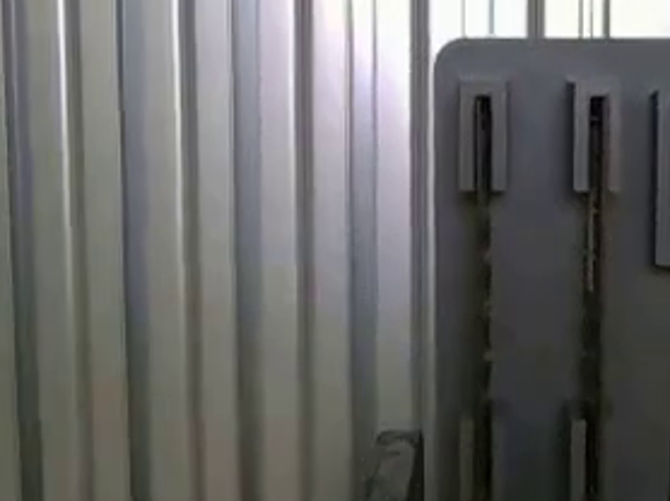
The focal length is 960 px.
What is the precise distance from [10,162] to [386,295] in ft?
0.449

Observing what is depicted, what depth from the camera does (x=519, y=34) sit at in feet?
1.025

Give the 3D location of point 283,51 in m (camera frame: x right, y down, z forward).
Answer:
(-0.017, -0.068, 0.326)

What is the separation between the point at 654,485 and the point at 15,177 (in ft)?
0.802

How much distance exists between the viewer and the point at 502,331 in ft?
1.049

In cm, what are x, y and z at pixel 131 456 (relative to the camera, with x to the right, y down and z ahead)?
(-7.0, 7.2, 35.3)

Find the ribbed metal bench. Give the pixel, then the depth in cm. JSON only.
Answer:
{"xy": [191, 215], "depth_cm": 33.8}

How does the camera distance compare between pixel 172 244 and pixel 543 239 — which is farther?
pixel 172 244

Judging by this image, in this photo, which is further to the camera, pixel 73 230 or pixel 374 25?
pixel 73 230

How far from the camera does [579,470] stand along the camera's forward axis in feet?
1.013

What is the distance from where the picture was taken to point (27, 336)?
0.355 metres

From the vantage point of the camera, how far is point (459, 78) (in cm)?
30.9

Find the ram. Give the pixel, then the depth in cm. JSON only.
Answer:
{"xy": [591, 263], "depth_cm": 30.9}

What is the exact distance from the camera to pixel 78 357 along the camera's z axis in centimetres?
35.1

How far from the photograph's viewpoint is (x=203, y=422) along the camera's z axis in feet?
1.140

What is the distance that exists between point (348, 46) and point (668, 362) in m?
0.152

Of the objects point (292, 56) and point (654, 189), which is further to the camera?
point (292, 56)

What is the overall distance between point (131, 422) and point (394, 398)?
93 millimetres

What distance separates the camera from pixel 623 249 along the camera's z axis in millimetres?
309
